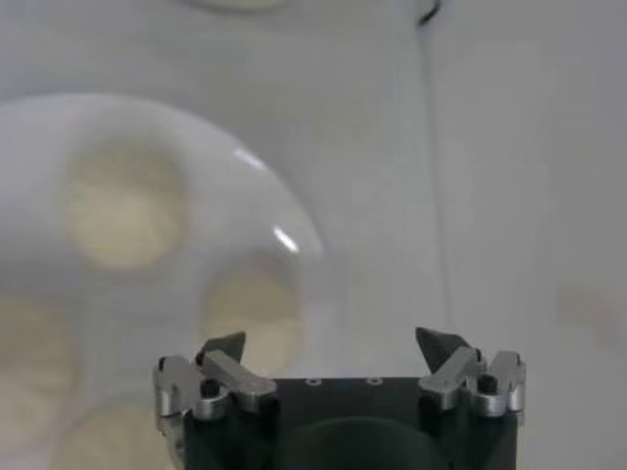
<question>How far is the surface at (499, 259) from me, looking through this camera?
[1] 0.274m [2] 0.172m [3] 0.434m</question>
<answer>3</answer>
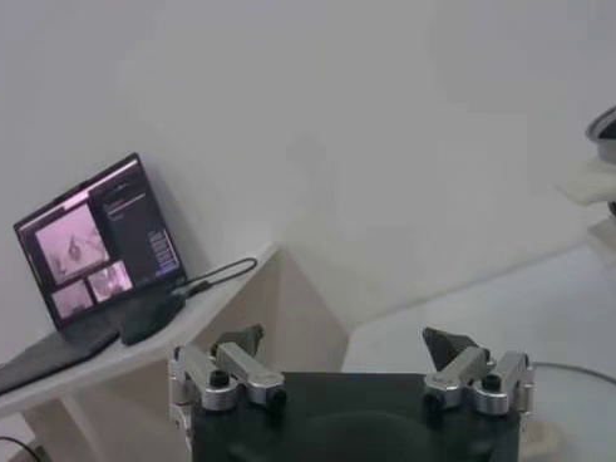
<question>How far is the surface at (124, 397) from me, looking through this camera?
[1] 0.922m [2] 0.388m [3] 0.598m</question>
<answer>1</answer>
